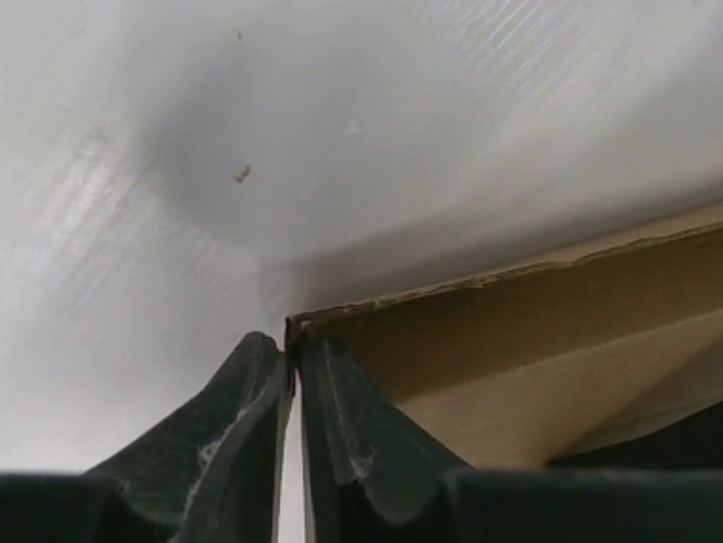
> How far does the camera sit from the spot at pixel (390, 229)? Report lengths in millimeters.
around 163mm
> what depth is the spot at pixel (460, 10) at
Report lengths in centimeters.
around 14cm
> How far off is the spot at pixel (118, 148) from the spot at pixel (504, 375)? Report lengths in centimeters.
around 9cm
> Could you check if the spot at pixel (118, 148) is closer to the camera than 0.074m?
no
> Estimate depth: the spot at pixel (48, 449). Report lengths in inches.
around 7in
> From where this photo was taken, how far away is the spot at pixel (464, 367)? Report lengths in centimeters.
around 15cm
